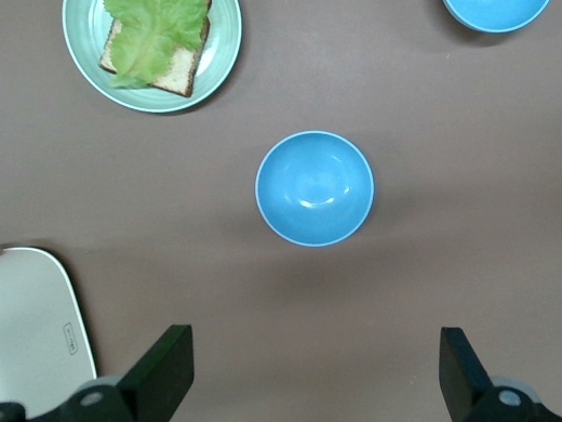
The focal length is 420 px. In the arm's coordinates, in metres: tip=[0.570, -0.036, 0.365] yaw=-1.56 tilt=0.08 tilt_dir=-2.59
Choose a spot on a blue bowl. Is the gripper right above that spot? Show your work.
Blue bowl: pixel (315, 189)
Going straight down, the gripper lands at: (325, 184)
Offset right in the picture ≈ -0.012 m
Offset up in the picture ≈ -0.006 m
Picture right, in the arm's axes = (cos(yaw), sin(yaw)) = (cos(-1.56), sin(-1.56)) = (0.011, -1.000)
Picture up, in the arm's axes = (-sin(yaw), cos(yaw)) = (1.000, 0.011)
Move = offset right × picture right + offset up × picture up = -0.012 × (0.011, -1.000) + (-0.006) × (1.000, 0.011) = (-0.006, 0.012) m
Goal = tip + move = (0.570, -0.036) + (-0.006, 0.012) = (0.564, -0.024) m
Distance to move = √((-0.006)² + 0.012²) = 0.013 m
Lined up (within 0.02 m)? 0.013 < 0.02, so yes
